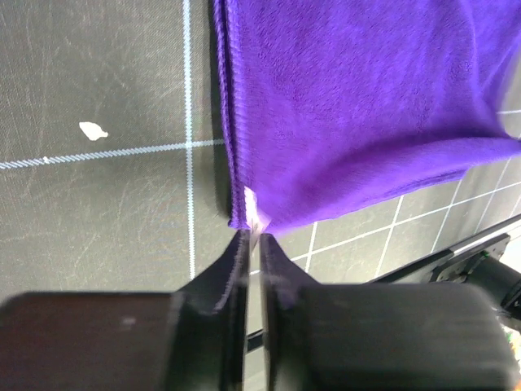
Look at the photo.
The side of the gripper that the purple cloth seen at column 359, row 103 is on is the right.
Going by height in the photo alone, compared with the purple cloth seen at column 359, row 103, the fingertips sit lower.
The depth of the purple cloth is 0.217 m.
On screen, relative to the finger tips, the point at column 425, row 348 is lower.
